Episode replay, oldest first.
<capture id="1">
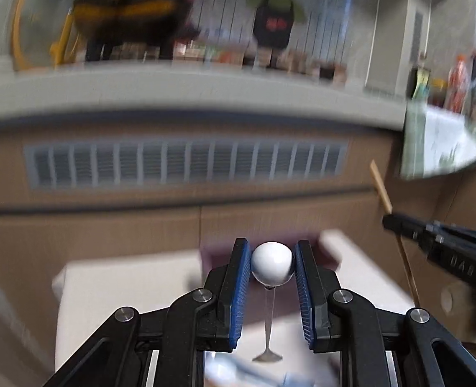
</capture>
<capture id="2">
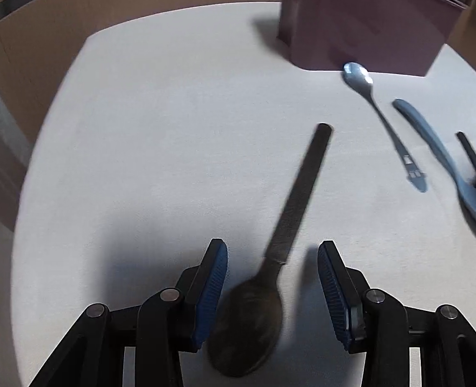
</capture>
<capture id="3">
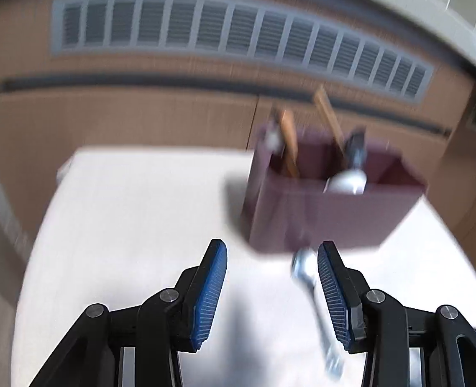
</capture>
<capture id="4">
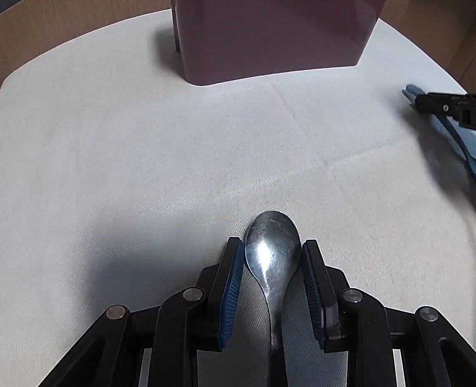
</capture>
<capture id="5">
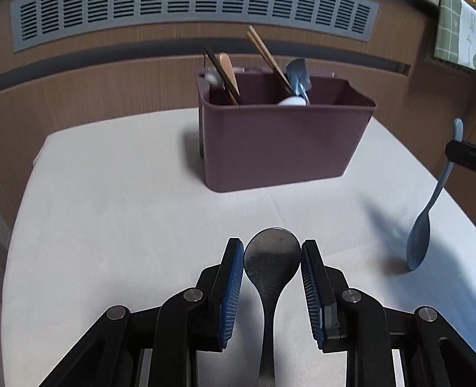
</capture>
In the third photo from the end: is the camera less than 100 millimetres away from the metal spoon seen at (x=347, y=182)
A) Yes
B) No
B)
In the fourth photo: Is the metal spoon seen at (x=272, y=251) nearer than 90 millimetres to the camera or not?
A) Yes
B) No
B)
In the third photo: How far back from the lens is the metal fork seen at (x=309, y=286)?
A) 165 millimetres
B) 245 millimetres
B)
